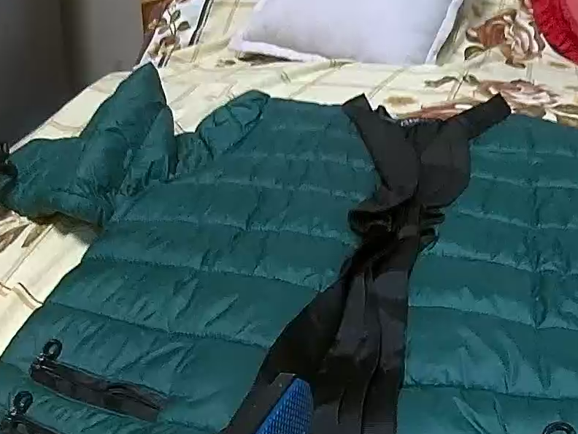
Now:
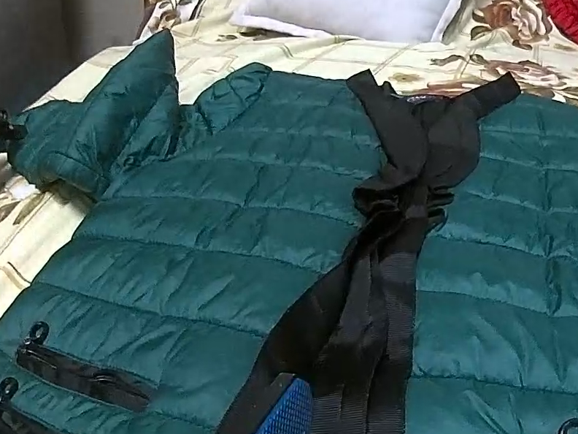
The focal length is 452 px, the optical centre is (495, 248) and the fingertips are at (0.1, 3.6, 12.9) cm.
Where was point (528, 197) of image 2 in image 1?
[517, 214]
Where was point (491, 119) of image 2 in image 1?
[482, 139]
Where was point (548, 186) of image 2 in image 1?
[536, 203]
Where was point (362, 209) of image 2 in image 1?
[357, 230]
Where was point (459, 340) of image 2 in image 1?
[448, 351]
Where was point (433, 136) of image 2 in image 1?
[426, 157]
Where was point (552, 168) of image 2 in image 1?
[540, 185]
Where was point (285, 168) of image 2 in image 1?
[284, 192]
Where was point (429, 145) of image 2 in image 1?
[422, 167]
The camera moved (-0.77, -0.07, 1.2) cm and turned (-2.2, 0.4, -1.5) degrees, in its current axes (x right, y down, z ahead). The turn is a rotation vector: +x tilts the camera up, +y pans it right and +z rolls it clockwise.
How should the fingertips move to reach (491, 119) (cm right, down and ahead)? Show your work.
Same point in image 1: (482, 139)
Lens distortion: small
Corrected for the turn = (482, 139) rotated by (2.2, -0.4, 1.5) degrees = (482, 120)
Disparity in x = 482 - 491 = -9 px, too small to triangulate
Depth by eye ≈ 34.6 cm
Right of the camera ≈ -0.3 cm
Down from the camera ≈ -10.1 cm
Offset = (right, down, depth) - fingertips = (-0.3, -10.1, 34.6) - (0.1, 3.6, 12.9) = (-0.4, -13.7, 21.7) cm
Between the fingers? no
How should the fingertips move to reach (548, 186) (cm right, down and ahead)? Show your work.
Same point in image 1: (536, 203)
Lens distortion: small
Corrected for the turn = (536, 203) rotated by (2.2, -0.4, 1.5) degrees = (534, 186)
Disparity in x = 534 - 548 = -14 px
Pixels from centre = 534 - 495 = 39 px
Depth = (focal length · move right - pixels from centre · move ahead) / disparity = (452 · (-0.77) - 39 · 1.2) / (-14) = (-348.04 - 46.8) / (-14) = -394.84 / (-14) = 28.2 cm
Right of the camera = (x - centre x) · depth / focal length = (548 - 495) · 28.2 / 452 = 3.3 cm
Down from the camera = (y - centre y) · depth / focal length = (186 - 248) · 28.2 / 452 = -3.9 cm
Offset = (right, down, depth) - fingertips = (3.3, -3.9, 28.2) - (0.1, 3.6, 12.9) = (3.2, -7.5, 15.3) cm
Between the fingers? no
